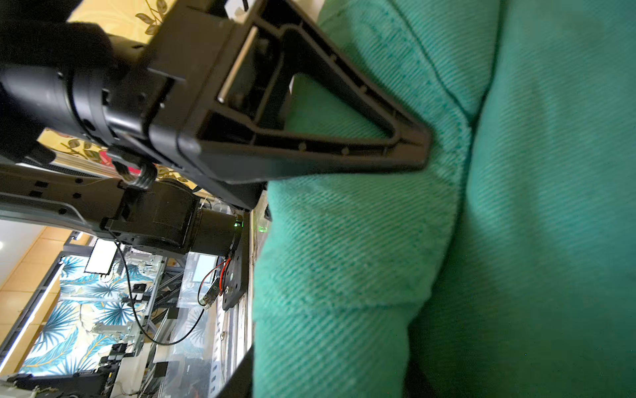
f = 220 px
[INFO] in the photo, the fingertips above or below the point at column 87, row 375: above
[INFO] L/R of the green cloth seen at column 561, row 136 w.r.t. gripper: right
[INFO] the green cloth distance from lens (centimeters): 6
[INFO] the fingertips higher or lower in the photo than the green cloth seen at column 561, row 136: lower
